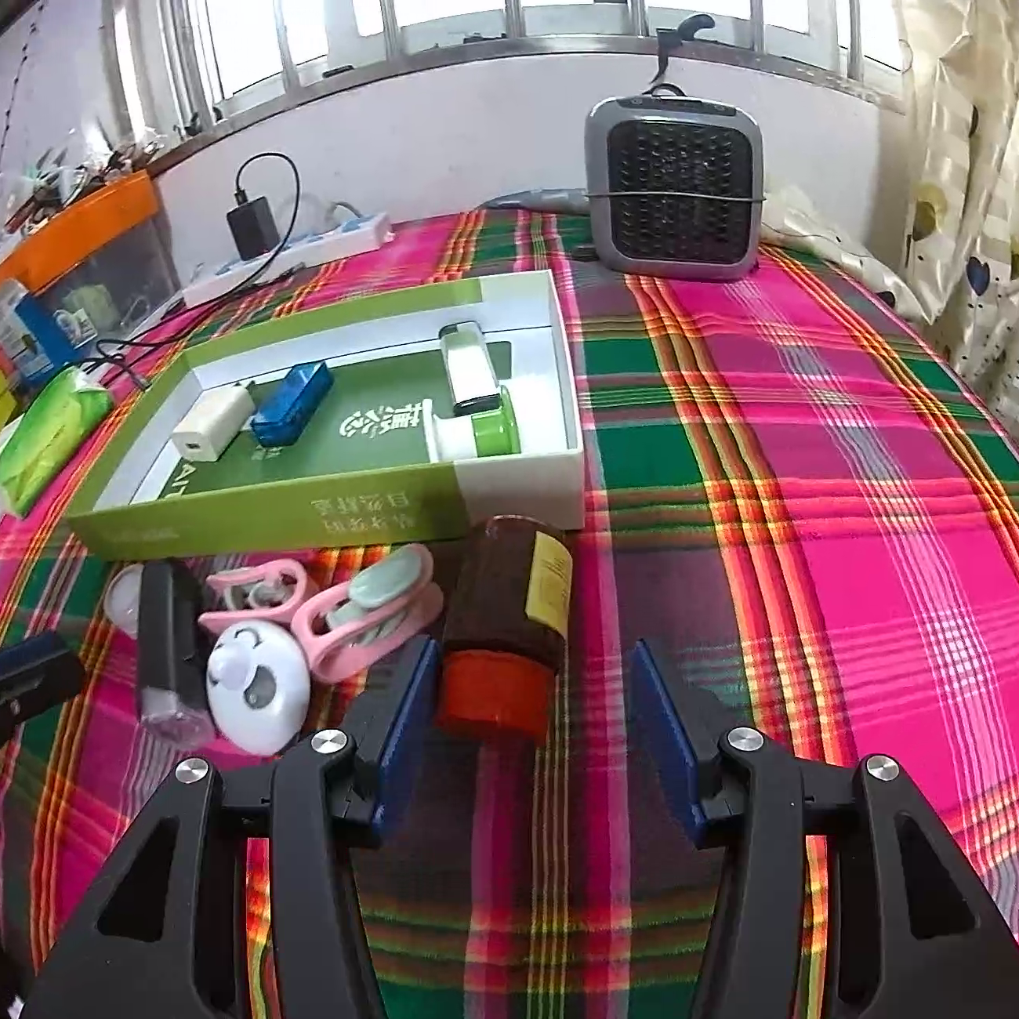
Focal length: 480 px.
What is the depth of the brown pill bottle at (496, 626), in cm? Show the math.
True size ≈ 2.9 cm
Edges: (446, 621), (566, 634)
Size in the image = √((566 - 446)² + (634 - 621)²) = 121 px
Distance = focal length · true size / size in the image = 480 · 2.9 / 121 = 11.5 cm
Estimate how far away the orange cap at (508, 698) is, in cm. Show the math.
True size ≈ 2.6 cm
Edges: (440, 688), (549, 704)
Size in the image = √((549 - 440)² + (704 - 688)²) = 110 px
Distance = focal length · true size / size in the image = 480 · 2.6 / 110 = 11.3 cm
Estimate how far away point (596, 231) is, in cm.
28.1
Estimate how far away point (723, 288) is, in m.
0.285
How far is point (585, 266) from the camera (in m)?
0.305
